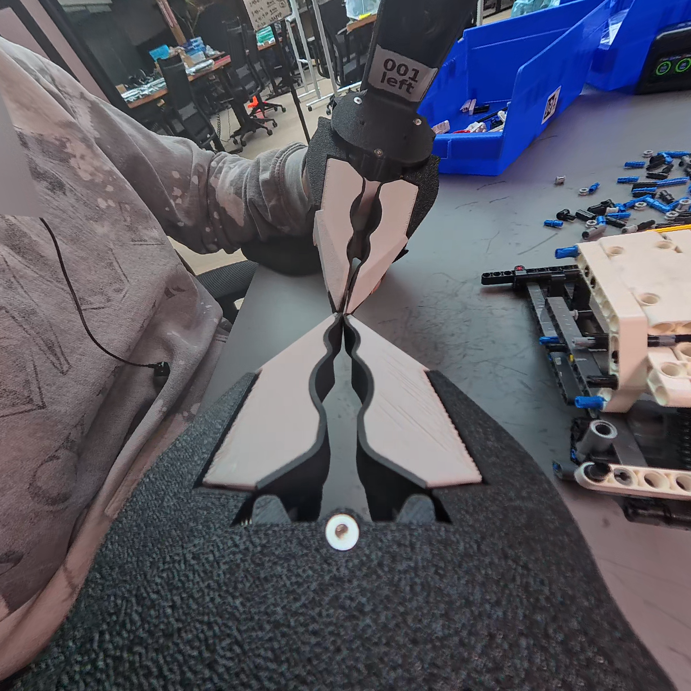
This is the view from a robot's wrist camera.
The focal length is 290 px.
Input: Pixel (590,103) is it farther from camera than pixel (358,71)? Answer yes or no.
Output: No
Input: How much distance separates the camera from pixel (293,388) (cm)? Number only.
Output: 8.9
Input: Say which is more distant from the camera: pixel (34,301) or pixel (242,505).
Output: pixel (34,301)
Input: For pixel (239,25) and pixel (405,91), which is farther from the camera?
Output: pixel (239,25)
